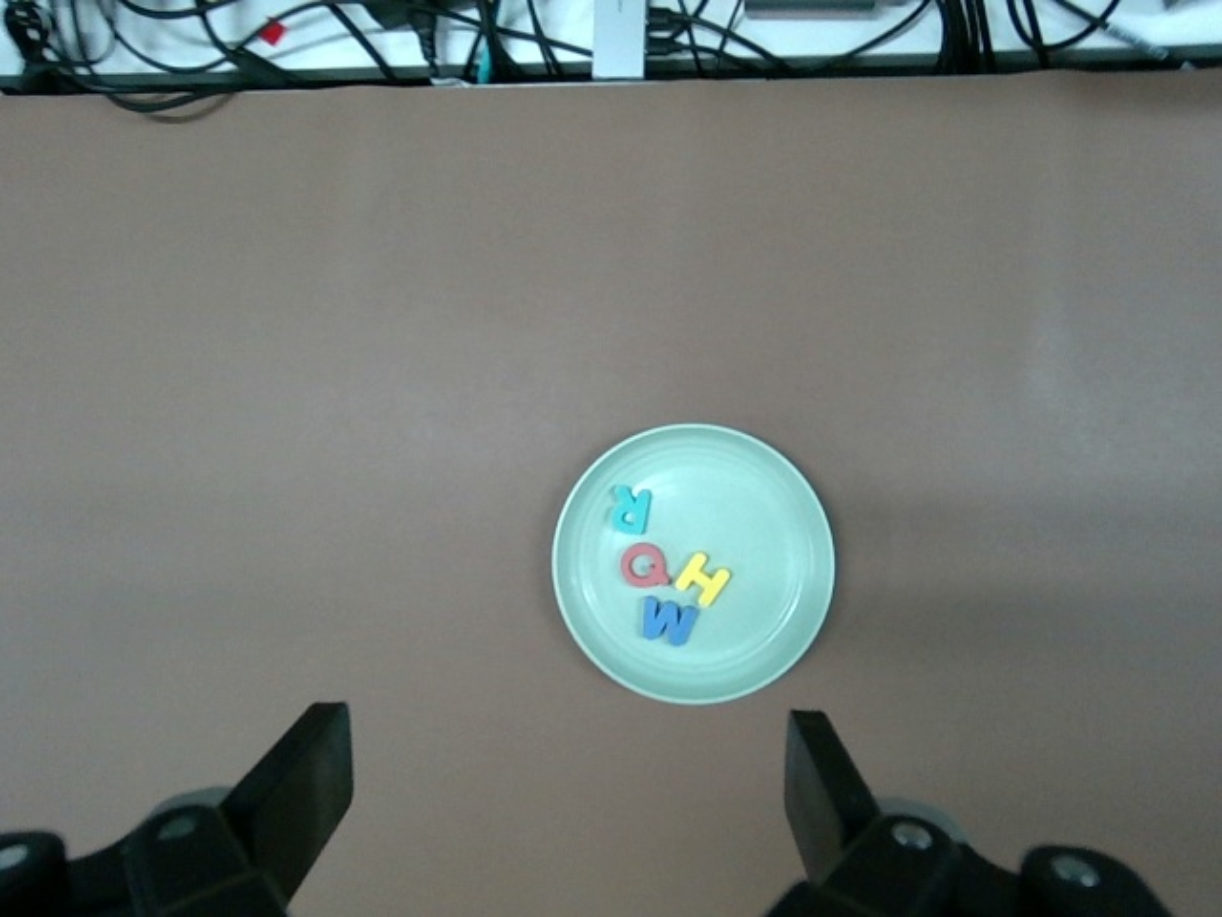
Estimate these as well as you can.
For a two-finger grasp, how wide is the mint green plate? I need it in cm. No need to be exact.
Roughly 20 centimetres.
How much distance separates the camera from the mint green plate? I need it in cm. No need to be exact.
54 centimetres or so.
